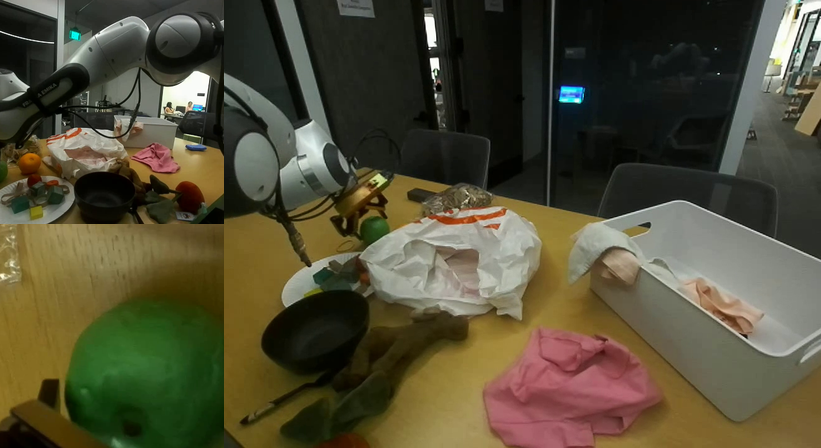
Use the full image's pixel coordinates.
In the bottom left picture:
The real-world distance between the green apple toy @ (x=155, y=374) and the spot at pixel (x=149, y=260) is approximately 0.08 meters.
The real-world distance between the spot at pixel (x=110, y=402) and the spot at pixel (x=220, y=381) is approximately 0.04 meters.
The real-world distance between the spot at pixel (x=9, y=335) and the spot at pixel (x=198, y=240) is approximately 0.12 meters.
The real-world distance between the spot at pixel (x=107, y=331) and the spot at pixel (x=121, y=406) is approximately 0.03 meters.
